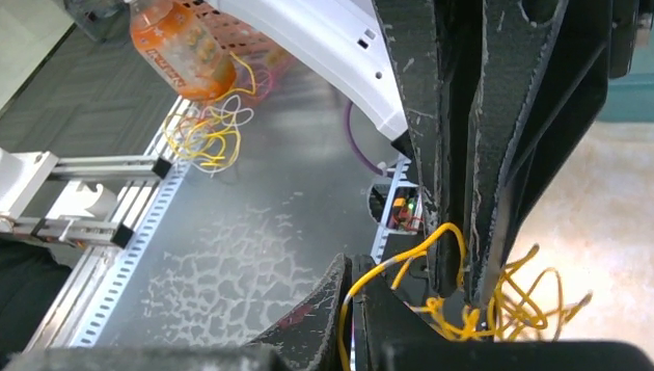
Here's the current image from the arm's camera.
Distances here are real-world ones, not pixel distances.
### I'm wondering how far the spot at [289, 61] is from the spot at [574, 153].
45.9 centimeters

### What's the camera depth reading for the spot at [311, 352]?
7.1 centimeters

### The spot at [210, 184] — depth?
65.5 centimeters

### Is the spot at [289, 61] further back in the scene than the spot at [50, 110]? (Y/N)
N

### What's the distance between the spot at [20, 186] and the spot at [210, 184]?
37.2 centimeters

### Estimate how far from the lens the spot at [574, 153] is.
43.4 centimeters

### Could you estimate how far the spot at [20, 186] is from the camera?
79.2 centimeters

